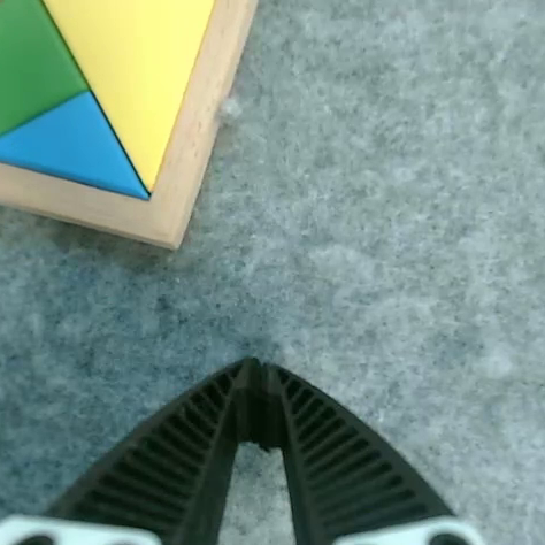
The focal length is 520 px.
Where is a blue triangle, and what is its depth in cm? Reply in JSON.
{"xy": [69, 143], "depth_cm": 13.1}
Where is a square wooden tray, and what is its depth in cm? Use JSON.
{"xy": [156, 221], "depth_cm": 13.0}
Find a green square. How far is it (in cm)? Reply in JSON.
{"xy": [2, 68], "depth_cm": 13.3}
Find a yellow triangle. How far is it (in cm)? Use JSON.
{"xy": [136, 46], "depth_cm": 13.6}
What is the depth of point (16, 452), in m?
0.127
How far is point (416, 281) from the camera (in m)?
0.137
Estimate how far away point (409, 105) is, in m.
0.145
